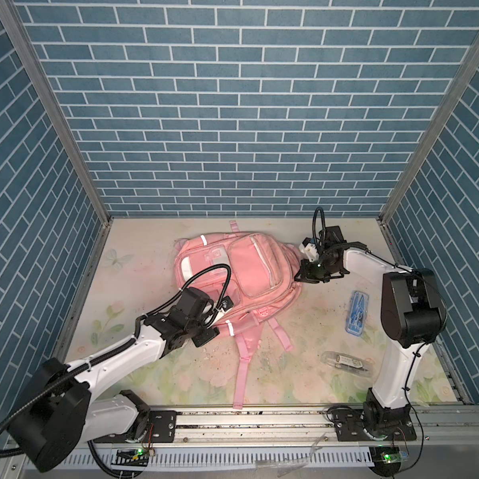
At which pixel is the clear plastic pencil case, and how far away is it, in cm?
(361, 367), 83.7 cm
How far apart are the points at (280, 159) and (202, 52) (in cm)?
42.4
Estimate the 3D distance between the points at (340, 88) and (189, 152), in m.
0.519
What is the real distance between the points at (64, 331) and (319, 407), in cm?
82.5
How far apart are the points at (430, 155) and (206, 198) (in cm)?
82.2
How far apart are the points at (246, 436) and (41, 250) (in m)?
0.766
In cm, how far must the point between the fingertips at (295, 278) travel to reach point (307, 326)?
16.0
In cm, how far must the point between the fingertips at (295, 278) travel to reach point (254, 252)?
16.5
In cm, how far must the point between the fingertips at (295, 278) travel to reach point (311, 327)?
16.5
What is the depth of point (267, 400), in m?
0.799
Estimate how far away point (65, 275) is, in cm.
98.8
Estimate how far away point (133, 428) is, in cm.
65.0
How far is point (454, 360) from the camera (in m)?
0.897
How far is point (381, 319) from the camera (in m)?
0.588
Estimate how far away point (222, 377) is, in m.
0.835
